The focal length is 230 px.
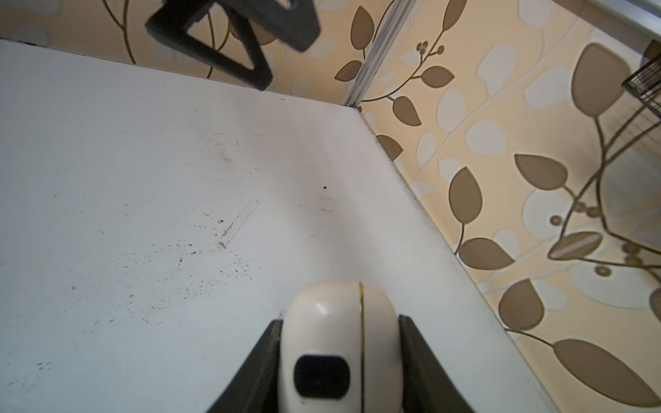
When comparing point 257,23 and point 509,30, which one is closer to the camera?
point 257,23

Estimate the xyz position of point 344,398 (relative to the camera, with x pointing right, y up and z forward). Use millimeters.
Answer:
(2, -59, 74)

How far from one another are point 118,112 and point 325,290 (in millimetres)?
418

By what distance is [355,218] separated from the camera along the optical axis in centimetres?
43.1

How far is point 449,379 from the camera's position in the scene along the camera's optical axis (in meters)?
0.07

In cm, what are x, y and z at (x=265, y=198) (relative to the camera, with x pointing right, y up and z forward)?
(-11.5, 0.4, 36.2)

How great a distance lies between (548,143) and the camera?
400 mm

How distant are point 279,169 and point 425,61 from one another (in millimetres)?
435

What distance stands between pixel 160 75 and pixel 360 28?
0.46 metres

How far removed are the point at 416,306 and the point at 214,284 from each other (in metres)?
0.30

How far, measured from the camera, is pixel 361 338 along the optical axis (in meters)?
0.08

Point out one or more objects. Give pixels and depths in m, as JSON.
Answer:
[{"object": "white charging case", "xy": [322, 314], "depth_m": 0.080}]

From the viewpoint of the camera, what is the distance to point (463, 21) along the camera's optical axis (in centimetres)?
49.0

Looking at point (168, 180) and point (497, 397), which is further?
point (497, 397)

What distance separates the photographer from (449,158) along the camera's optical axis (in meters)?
0.53

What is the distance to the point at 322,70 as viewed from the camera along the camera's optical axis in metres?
0.64

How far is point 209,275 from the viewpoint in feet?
0.87

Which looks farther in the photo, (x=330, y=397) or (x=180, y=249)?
(x=180, y=249)
